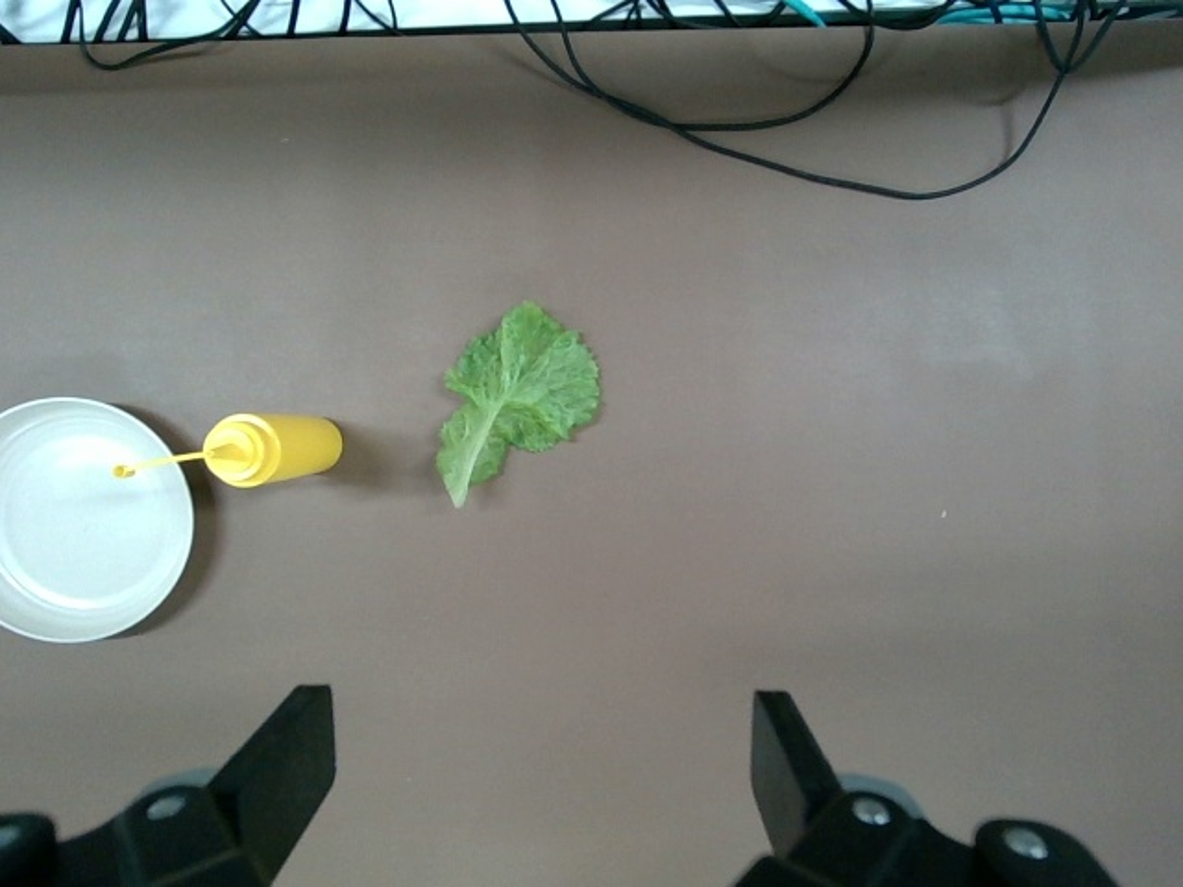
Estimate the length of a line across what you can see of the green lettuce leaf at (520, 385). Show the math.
Actual size ≈ 14.1 cm
Edges: (440, 436), (584, 346)
Size in the image = √((584 − 440)² + (436 − 346)²) = 170 px
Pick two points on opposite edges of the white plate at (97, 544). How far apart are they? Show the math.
Actual size ≈ 19.2 cm
Edges: (97, 401), (97, 638)
Size in the image = 638 − 401 = 237 px
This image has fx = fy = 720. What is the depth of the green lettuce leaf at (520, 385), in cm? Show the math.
Distance from the camera = focal length × actual size ÷ size in the image = 720 × 14.1 ÷ 170 = 59.7 cm
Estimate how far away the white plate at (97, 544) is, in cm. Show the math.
Distance from the camera = focal length × actual size ÷ size in the image = 720 × 19.2 ÷ 237 = 58.3 cm
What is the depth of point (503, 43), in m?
0.598
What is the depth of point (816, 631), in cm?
61.7
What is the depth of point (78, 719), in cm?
59.9
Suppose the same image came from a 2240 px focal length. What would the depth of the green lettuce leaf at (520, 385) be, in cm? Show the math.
Distance from the camera = focal length × actual size ÷ size in the image = 2240 × 14.1 ÷ 170 = 185.8 cm
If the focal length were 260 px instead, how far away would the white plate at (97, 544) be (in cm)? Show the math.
Distance from the camera = focal length × actual size ÷ size in the image = 260 × 19.2 ÷ 237 = 21.1 cm
